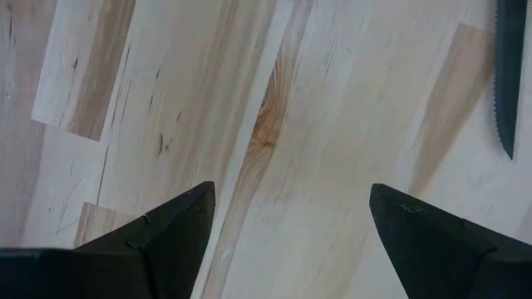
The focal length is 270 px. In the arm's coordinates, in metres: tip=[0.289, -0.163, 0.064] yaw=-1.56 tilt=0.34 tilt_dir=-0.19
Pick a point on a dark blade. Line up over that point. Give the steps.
Dark blade: at (509, 116)
Going straight down, the gripper lands at: (278, 181)
Offset right in the picture ≈ 0.136 m
Offset up in the picture ≈ 0.039 m
Picture right, in the arm's axes = (cos(yaw), sin(yaw)) = (cos(-1.56), sin(-1.56)) = (0.011, -1.000)
Picture up, in the arm's axes = (-sin(yaw), cos(yaw)) = (1.000, 0.011)
Move = offset right × picture right + offset up × picture up = 0.136 × (0.011, -1.000) + 0.039 × (1.000, 0.011) = (0.040, -0.136) m
New position = tip + move = (0.289, -0.163) + (0.040, -0.136) = (0.329, -0.299) m
Distance to move = √(0.040² + (-0.136)²) = 0.142 m
Already lined up (within 0.02 m)? 0.142 ≥ 0.02, so no
